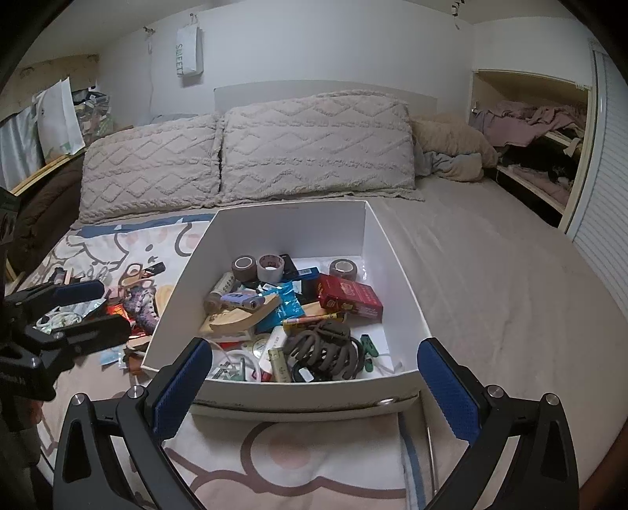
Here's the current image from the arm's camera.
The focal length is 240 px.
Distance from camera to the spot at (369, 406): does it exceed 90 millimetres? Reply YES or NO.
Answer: YES
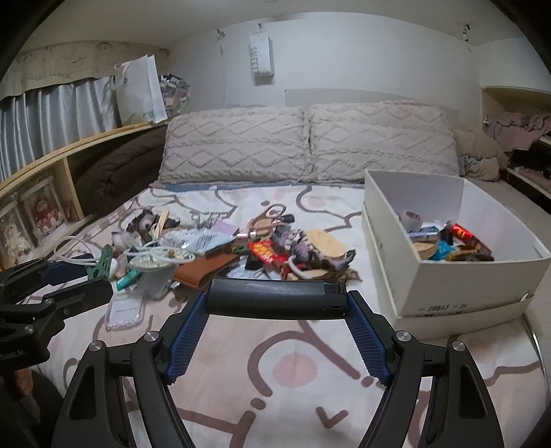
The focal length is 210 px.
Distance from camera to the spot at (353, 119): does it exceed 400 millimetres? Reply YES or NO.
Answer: YES
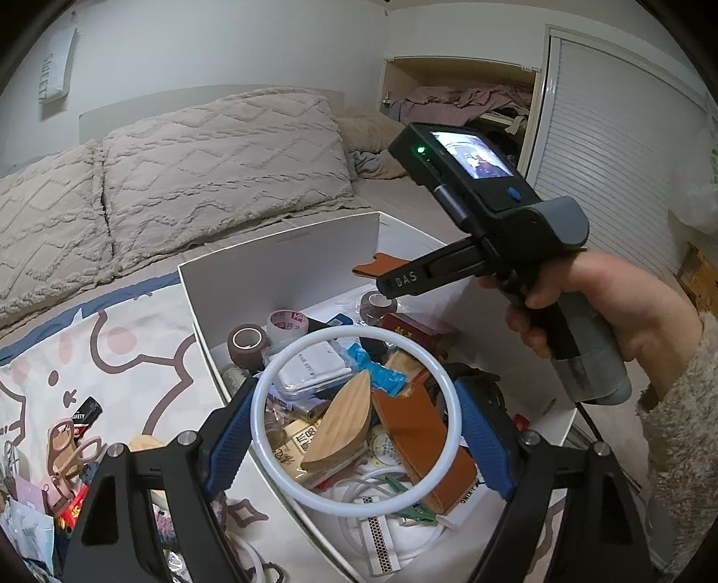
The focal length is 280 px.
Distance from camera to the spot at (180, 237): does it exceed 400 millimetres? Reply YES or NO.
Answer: YES
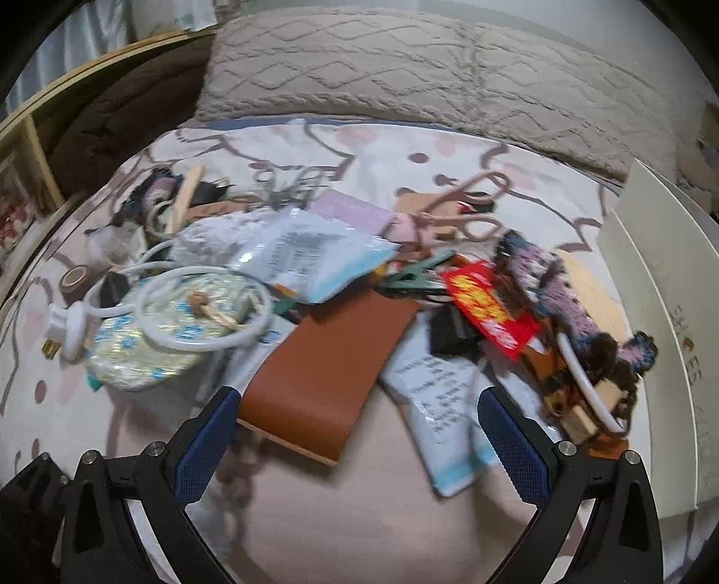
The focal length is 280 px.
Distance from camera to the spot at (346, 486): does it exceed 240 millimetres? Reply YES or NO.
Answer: NO
